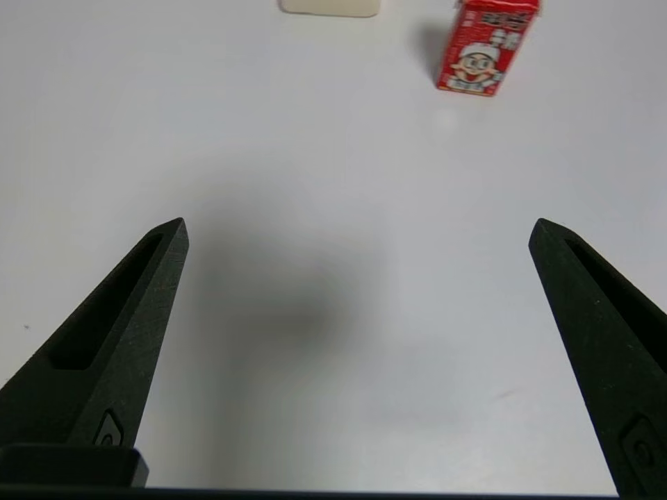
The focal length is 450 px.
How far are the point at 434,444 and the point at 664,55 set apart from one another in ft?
1.30

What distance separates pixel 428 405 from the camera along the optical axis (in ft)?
0.98

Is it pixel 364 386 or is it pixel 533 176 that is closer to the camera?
pixel 364 386

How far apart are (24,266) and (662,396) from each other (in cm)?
38.5

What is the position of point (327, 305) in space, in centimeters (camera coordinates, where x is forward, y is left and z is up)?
(32.5, 0.4, -4.0)

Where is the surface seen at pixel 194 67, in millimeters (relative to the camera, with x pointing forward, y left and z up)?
(406, 126, 165)

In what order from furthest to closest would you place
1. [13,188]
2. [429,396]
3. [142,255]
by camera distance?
[13,188] > [429,396] > [142,255]

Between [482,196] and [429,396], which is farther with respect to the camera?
[482,196]

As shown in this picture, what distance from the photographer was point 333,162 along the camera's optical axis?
1.213 feet

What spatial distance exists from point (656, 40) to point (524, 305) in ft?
0.96

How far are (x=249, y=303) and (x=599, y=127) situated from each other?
32.3 centimetres

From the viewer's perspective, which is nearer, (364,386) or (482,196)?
(364,386)

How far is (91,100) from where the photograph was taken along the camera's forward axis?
392 mm

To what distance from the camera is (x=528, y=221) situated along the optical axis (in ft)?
1.16

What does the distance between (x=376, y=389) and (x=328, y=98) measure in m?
0.24

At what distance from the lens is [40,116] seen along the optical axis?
1.262ft

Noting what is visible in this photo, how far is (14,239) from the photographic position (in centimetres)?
34.0

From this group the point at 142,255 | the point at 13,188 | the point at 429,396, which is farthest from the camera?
the point at 13,188

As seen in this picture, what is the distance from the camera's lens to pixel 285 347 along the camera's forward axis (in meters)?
0.31

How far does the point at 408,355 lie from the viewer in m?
0.31

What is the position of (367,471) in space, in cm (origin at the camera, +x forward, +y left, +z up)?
(28.3, -2.1, -14.0)

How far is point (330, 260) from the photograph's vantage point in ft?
1.11

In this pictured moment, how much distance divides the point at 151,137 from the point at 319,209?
157mm
